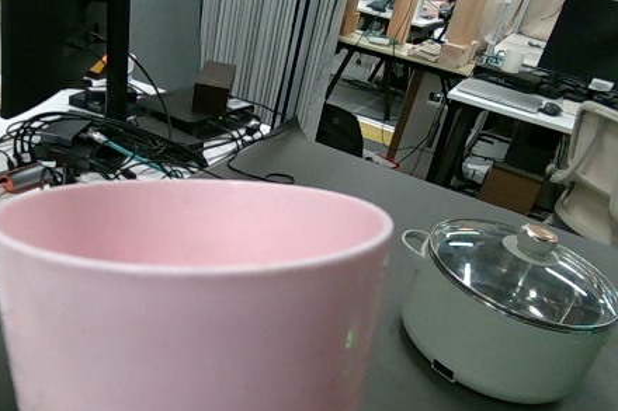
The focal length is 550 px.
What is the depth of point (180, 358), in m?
0.08
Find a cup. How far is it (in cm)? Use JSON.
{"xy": [188, 358], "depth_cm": 7.7}
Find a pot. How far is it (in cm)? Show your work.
Position in the image: (514, 309)
Edges: (437, 224), (575, 389)
Apparent size = sqrt((575 - 437)^2 + (389 - 224)^2) = 215 px
Actual size ≈ 25.8 cm
Depth = focal length * actual size / apparent size = 550 * 25.8 / 215 = 66.0 cm
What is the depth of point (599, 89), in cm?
215.3
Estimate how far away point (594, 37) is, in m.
2.13
